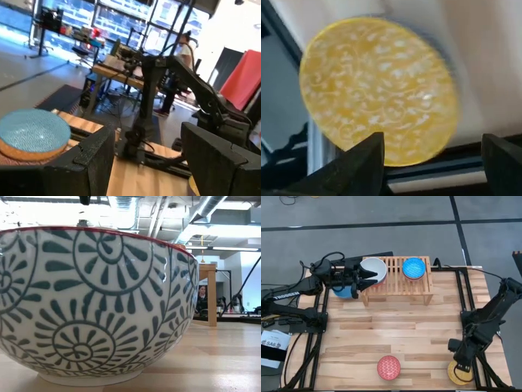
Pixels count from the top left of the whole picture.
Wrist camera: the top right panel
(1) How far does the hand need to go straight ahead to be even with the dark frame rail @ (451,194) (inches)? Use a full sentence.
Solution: For the fingertips to be even with the dark frame rail @ (451,194), the arm must advance 3.3in.
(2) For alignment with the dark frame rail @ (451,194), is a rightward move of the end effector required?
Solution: Yep
